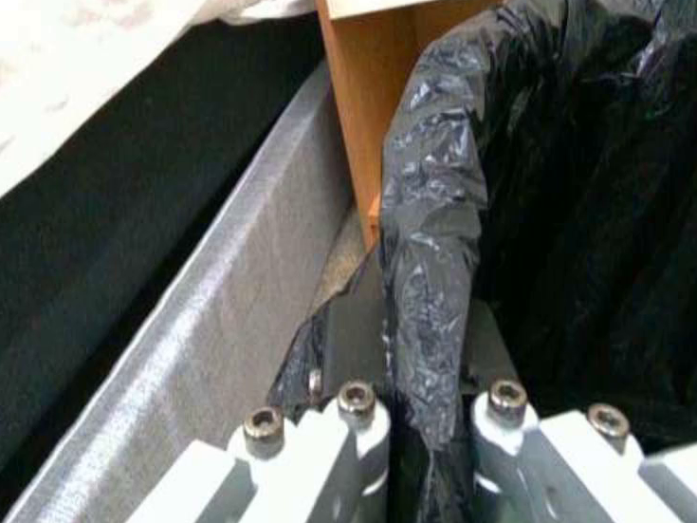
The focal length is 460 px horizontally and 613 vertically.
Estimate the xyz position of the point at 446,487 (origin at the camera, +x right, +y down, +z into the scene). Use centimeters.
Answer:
(1.8, 3.2, 8.5)

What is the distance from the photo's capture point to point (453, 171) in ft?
0.372

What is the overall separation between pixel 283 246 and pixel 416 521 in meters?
0.494

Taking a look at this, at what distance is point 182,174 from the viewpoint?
473mm

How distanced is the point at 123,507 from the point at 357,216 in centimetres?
49.6

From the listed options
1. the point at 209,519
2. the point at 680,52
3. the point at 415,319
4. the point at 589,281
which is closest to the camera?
the point at 209,519

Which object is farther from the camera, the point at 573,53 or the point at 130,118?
the point at 130,118

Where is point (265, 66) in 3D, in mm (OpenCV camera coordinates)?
(-105, -187, 605)

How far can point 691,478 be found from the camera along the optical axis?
71 millimetres

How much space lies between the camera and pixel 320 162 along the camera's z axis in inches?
26.13

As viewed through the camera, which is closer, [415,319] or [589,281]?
[415,319]

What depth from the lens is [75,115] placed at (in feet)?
1.077

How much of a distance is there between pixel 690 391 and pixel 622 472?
0.175m

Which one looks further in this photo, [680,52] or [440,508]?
[680,52]

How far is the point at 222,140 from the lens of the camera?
0.529 m

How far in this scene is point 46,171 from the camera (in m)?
0.339

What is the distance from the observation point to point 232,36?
53.9 centimetres

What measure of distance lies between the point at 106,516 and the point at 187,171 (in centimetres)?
25.5

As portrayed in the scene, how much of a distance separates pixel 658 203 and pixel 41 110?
34.9cm

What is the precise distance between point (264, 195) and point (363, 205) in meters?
0.168

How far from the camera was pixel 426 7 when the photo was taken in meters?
0.787

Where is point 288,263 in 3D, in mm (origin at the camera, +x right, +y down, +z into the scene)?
(-74, 2, 582)

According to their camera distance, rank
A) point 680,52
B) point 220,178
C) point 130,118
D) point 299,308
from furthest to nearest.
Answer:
point 299,308, point 220,178, point 130,118, point 680,52
